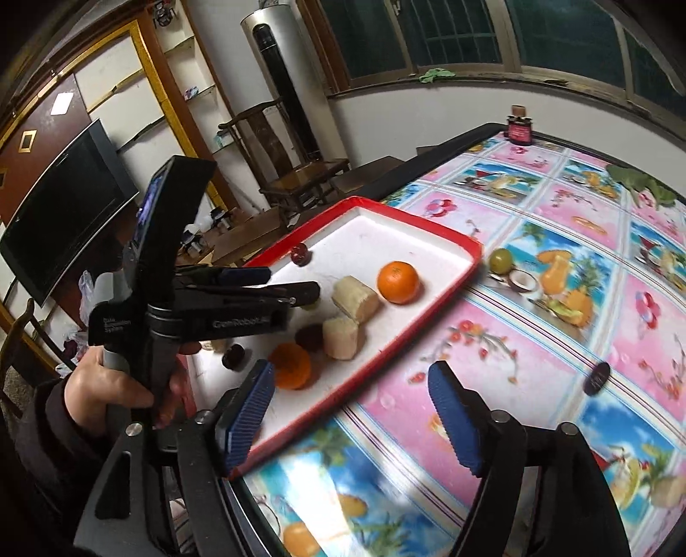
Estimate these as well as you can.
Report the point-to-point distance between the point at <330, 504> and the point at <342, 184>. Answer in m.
1.229 m
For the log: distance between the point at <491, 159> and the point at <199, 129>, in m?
1.917 m
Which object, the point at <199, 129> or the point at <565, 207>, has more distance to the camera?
the point at <199, 129>
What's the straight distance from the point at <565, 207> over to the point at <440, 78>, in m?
1.292 m
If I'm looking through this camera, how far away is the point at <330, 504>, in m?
0.137 m
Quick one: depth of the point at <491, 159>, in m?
0.394 m
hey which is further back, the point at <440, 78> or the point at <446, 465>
the point at <440, 78>
